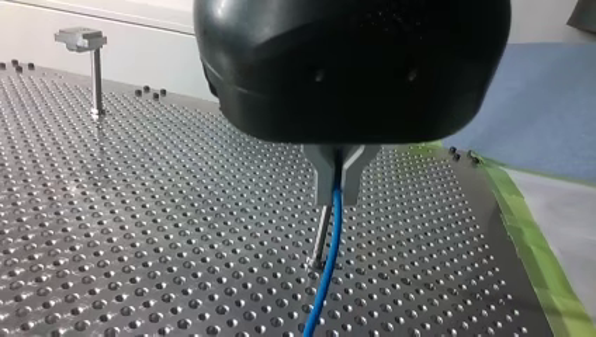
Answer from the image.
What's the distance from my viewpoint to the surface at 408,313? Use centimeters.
33.8 cm

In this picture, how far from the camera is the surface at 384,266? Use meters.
0.389 m

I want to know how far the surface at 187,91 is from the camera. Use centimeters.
120.7 cm

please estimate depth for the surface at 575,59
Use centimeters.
100.2 cm

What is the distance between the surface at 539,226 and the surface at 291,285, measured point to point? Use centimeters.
33.8 cm

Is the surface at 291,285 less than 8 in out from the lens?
No

